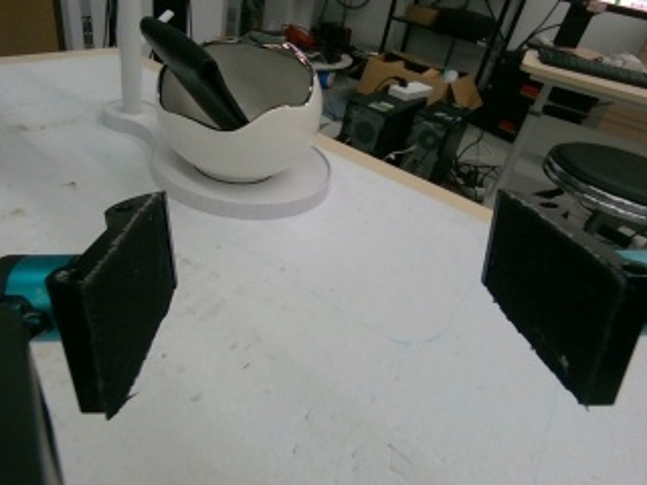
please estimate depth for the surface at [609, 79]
Approximately 1.263 m.

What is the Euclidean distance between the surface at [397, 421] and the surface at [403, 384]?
They're about 0.024 m apart.

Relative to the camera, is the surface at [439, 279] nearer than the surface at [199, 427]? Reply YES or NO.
NO

